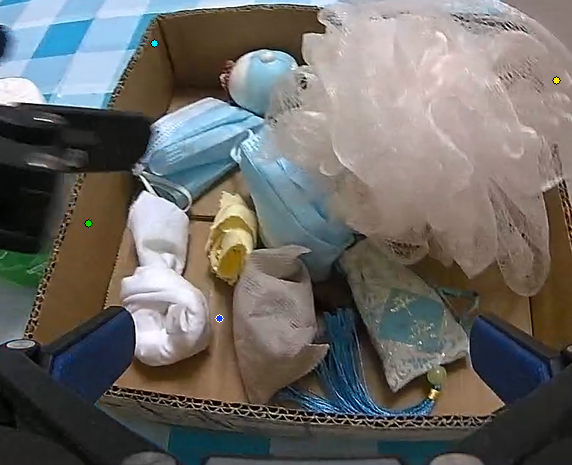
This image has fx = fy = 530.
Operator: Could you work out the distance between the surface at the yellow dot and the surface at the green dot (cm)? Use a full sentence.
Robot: distance from the surface at the yellow dot to the surface at the green dot is roughly 24.2 centimeters
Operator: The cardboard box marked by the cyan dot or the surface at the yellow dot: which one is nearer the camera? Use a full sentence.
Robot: Between the cardboard box marked by the cyan dot and the surface at the yellow dot, the one that comes first in depth is the surface at the yellow dot.
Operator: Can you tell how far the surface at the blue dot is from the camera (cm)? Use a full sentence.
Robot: The surface at the blue dot sits 28.0 centimeters from the camera.
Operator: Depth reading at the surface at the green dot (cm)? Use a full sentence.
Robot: The camera sees the surface at the green dot at a depth of 26.7 centimeters.
